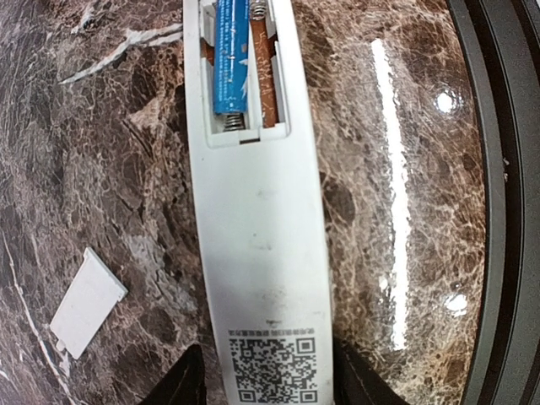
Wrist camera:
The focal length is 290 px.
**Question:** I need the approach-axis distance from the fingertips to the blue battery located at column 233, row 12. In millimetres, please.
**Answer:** Roughly 30 millimetres

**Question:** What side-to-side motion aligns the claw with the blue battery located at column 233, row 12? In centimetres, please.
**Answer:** Left by 1.2 centimetres

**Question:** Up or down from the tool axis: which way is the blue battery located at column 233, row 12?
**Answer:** Up

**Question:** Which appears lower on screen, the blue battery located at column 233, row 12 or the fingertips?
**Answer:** The fingertips

